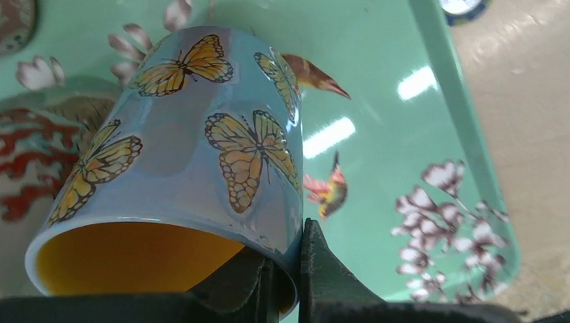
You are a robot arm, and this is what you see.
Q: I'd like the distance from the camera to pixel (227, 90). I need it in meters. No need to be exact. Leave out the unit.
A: 0.12
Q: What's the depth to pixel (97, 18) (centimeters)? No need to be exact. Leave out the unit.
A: 21
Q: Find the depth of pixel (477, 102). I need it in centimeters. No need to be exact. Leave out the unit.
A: 21
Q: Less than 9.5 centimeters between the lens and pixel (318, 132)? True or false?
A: False.
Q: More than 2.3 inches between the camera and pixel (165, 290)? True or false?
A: True.
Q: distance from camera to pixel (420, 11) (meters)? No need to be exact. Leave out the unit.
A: 0.19
